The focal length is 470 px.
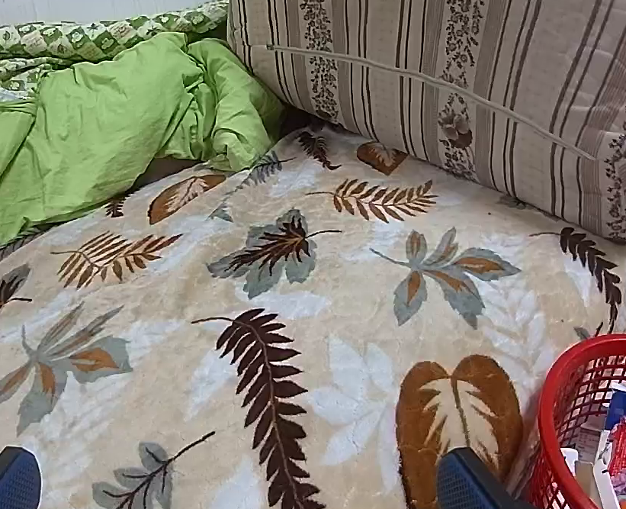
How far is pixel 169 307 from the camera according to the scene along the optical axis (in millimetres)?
425

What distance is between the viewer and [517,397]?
1.039 ft

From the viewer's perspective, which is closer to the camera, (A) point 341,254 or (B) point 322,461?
(B) point 322,461

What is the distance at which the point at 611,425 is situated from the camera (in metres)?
0.324

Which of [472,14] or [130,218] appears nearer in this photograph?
[472,14]

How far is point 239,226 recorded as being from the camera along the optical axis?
563mm

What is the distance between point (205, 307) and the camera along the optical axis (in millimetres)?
425

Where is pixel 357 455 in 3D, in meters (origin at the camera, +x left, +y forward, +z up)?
(-0.031, 0.271, -0.123)

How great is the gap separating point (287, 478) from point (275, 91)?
2.437ft

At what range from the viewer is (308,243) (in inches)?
20.59

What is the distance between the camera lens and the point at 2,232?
61.0 centimetres

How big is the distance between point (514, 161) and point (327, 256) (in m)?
0.272

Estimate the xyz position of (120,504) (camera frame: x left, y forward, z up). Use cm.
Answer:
(11.3, 23.5, -15.0)

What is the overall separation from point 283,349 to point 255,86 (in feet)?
1.942

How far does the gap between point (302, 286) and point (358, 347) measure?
106 mm

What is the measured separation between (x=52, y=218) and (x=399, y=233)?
20.25 inches

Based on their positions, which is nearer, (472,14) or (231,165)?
(472,14)

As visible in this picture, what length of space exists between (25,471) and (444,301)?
1.200 feet

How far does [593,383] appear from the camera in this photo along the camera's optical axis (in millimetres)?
341

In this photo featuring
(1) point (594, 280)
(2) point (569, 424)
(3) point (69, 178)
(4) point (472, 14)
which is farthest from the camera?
(3) point (69, 178)

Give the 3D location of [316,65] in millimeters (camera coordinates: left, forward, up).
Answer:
(-15, 736, 314)

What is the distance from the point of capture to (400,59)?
620mm

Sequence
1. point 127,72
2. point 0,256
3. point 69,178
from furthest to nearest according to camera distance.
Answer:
1. point 127,72
2. point 69,178
3. point 0,256
